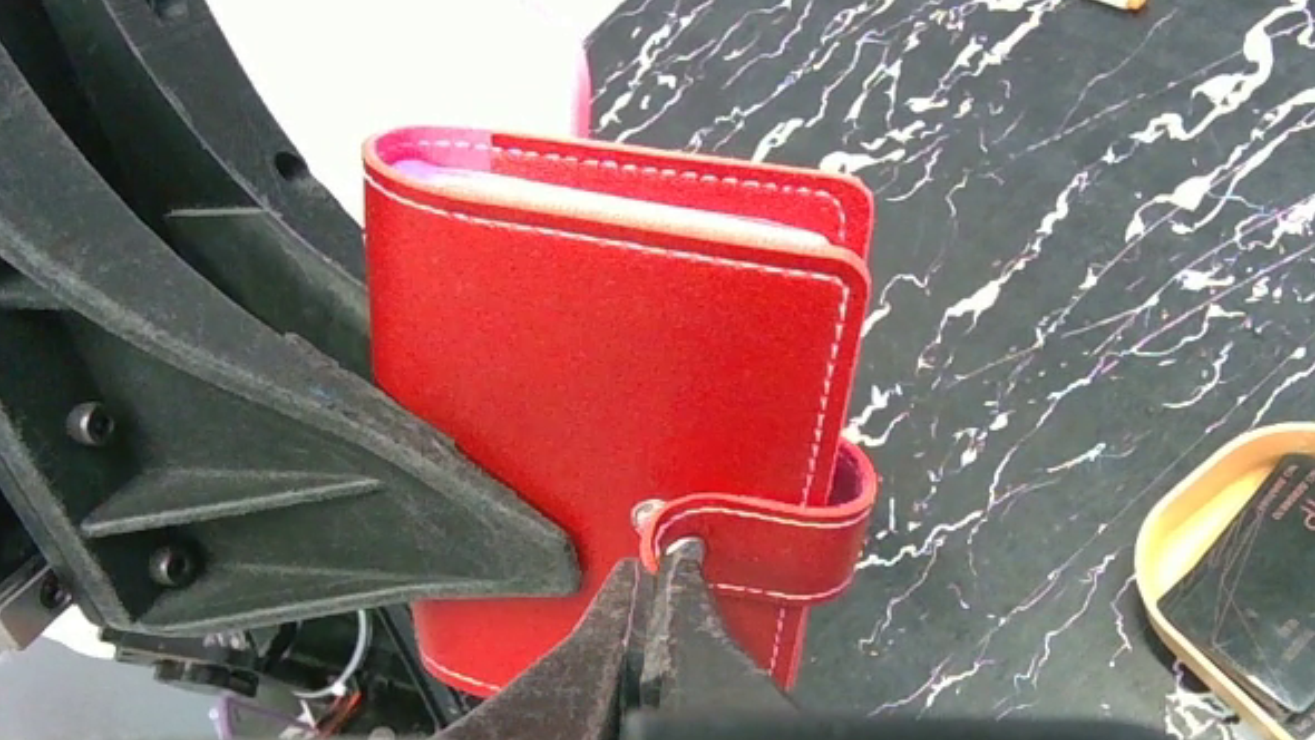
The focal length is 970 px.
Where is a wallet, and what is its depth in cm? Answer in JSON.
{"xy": [622, 286], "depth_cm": 13.2}
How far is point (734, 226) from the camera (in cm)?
13.0
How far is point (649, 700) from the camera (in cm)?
8.8
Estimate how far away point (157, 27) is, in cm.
15.2
